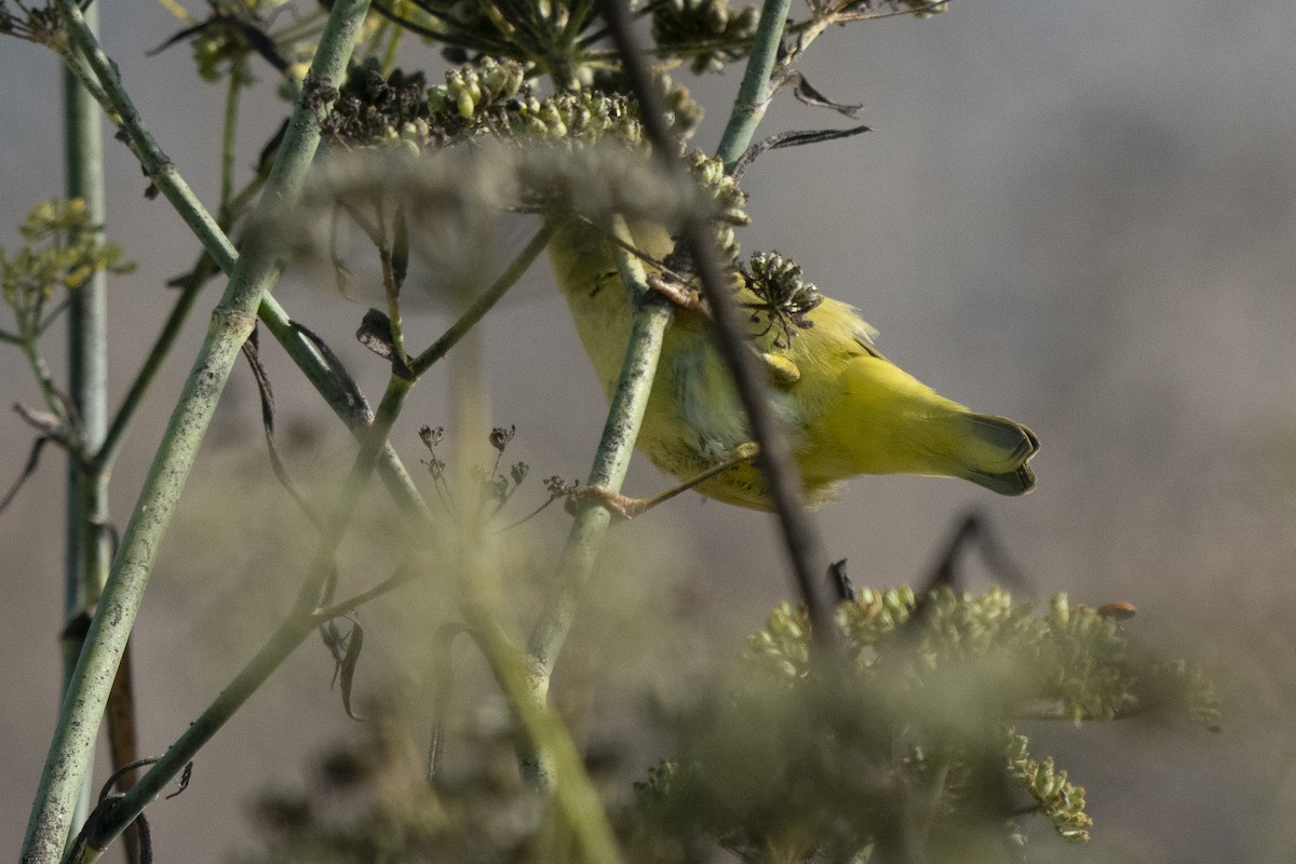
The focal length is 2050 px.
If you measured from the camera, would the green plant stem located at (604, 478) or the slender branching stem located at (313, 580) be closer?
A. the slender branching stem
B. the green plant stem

A

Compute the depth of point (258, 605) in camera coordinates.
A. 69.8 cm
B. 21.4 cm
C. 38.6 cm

C

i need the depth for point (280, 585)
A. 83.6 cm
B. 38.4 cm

B

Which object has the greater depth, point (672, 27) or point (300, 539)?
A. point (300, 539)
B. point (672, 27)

B

